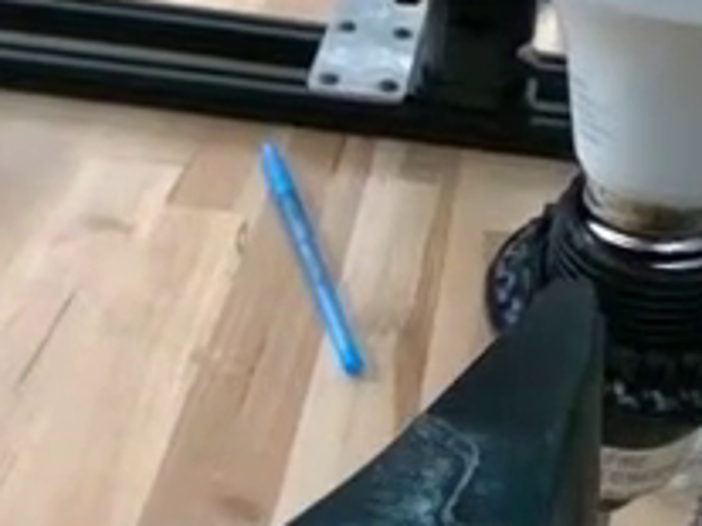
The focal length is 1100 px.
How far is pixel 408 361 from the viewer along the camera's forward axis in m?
0.459

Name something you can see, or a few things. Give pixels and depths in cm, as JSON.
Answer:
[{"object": "blue pen", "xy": [310, 256], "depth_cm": 49.9}, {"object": "socket", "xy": [632, 276], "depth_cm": 17.6}]

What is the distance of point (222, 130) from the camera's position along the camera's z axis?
57.4 centimetres

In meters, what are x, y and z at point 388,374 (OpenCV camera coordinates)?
(0.017, 0.044, 0.453)

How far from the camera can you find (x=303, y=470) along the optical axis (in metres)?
0.420

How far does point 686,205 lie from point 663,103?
0.81 inches

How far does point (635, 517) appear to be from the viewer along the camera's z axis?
1.315ft

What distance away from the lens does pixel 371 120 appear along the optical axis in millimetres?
568

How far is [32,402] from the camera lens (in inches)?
17.51

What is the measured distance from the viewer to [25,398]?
1.464 feet

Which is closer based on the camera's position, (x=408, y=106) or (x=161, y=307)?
(x=161, y=307)

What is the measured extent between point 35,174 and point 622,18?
43.8 centimetres

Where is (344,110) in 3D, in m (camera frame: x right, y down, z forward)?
(-0.002, -0.078, 0.567)

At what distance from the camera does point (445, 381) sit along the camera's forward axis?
1.481 ft

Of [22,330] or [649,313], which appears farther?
[22,330]

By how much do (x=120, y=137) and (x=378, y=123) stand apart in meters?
0.125

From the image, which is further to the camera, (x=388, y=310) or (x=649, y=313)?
(x=388, y=310)

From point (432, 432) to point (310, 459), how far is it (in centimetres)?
35.5
